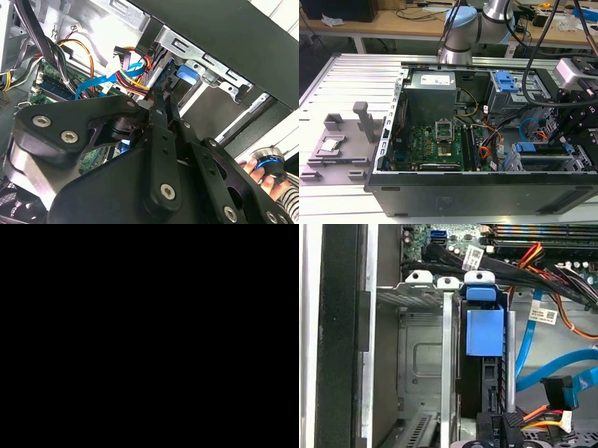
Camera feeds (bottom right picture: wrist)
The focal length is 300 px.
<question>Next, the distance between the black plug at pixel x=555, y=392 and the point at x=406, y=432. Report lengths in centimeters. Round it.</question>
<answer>approx. 15 centimeters</answer>
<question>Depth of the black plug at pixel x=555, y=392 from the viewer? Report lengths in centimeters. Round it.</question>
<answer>approx. 18 centimeters</answer>
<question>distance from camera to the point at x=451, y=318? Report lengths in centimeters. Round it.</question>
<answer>approx. 17 centimeters</answer>
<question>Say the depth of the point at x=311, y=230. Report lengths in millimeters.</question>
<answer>approx. 337 millimeters</answer>
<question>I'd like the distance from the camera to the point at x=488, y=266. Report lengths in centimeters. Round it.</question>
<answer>approx. 23 centimeters</answer>
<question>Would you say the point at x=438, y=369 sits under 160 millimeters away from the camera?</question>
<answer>nope</answer>
